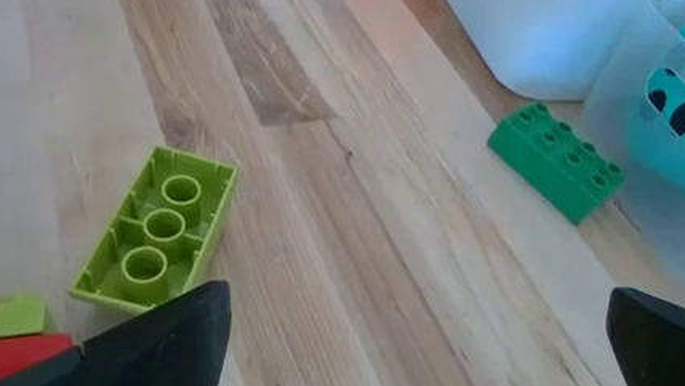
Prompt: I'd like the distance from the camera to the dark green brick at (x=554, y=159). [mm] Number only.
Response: 253

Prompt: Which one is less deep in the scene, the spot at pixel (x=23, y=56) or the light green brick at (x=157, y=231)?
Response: light green brick at (x=157, y=231)

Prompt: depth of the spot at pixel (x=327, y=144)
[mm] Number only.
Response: 250

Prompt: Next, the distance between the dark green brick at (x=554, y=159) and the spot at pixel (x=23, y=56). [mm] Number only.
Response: 250

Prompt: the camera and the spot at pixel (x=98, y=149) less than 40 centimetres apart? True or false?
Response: True

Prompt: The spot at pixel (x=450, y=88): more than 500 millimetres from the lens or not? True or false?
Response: False

